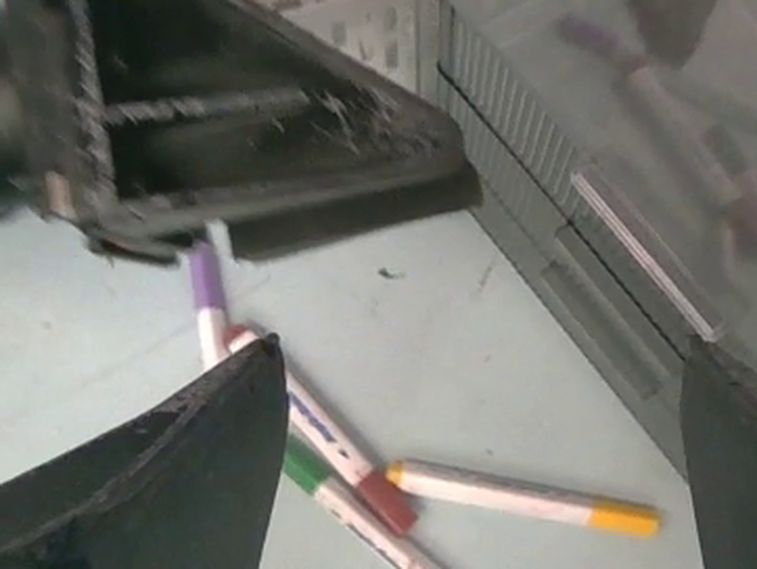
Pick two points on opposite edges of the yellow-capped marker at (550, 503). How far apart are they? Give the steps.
True span: about 12.4 cm
Edge pixels: (387, 472), (660, 524)
Apparent span = sqrt((660 - 387)^2 + (524 - 472)^2) = 278 px
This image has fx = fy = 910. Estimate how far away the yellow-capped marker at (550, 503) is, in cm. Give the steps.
Depth = focal length * true span / apparent span = 910 * 12.4 / 278 = 40.6 cm
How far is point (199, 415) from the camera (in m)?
0.11
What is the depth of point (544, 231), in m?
0.37
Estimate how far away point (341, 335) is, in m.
0.43
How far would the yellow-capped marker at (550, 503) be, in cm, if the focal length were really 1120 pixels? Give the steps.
Depth = focal length * true span / apparent span = 1120 * 12.4 / 278 = 50.0 cm
